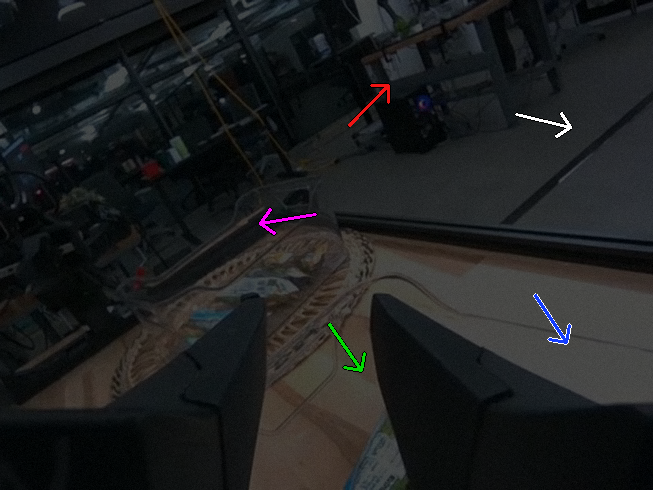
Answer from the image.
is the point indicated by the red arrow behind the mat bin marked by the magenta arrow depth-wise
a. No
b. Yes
b
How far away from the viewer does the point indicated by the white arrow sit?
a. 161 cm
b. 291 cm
b
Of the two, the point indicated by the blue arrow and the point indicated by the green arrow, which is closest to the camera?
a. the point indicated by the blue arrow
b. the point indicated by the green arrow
a
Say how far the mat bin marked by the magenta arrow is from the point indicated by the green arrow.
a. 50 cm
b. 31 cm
a
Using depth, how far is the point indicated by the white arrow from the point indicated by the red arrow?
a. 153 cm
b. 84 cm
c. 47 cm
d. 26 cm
a
